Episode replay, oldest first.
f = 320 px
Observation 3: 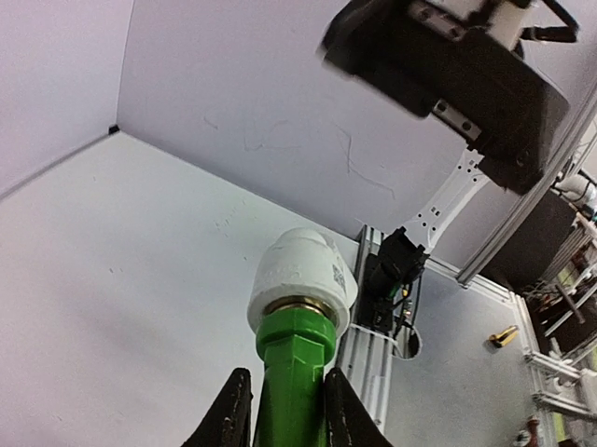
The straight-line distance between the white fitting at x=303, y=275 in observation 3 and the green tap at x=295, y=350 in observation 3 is 1.0 inches.
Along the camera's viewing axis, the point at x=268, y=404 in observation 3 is 2.8 inches out.
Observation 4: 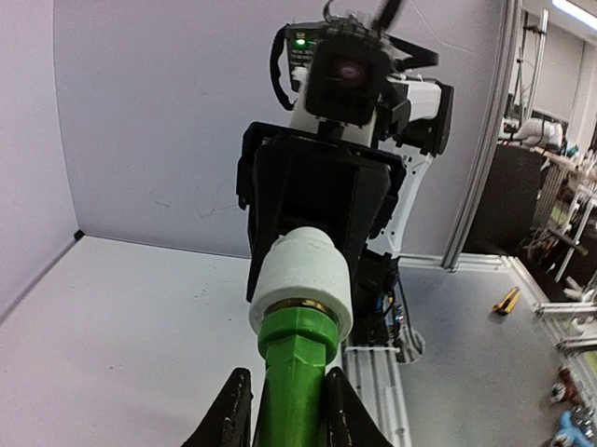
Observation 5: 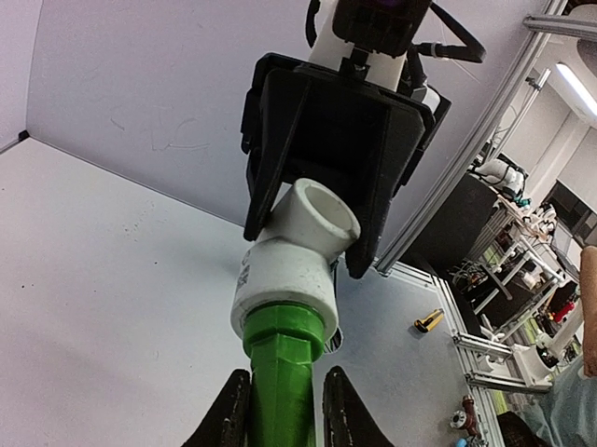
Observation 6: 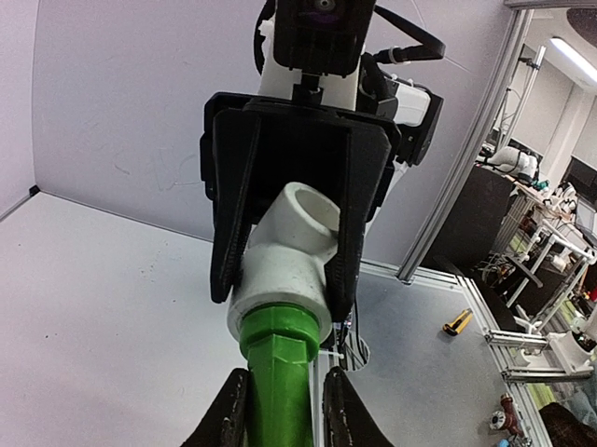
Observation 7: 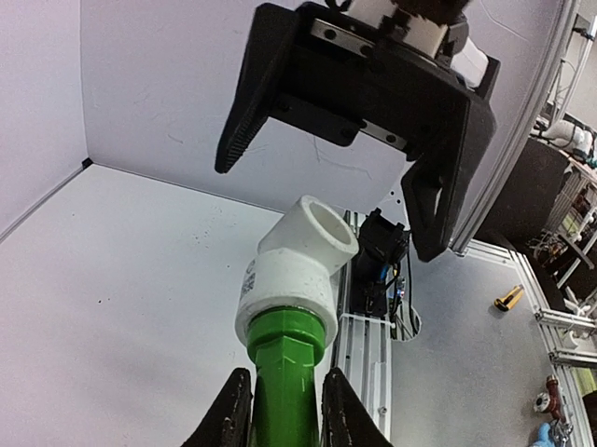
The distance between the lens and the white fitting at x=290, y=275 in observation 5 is 4.2 inches.
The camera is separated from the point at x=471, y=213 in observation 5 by 54.6 inches.
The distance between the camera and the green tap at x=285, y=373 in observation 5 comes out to 3.2 inches.
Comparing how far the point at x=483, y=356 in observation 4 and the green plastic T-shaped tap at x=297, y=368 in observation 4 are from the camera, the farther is the point at x=483, y=356 in observation 4.
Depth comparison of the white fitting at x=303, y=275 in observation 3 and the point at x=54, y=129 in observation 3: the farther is the point at x=54, y=129 in observation 3.
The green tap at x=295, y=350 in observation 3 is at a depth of 3.5 inches.
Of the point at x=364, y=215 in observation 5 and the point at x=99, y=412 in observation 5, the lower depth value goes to the point at x=364, y=215 in observation 5.
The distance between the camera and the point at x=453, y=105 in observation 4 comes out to 23.2 inches.
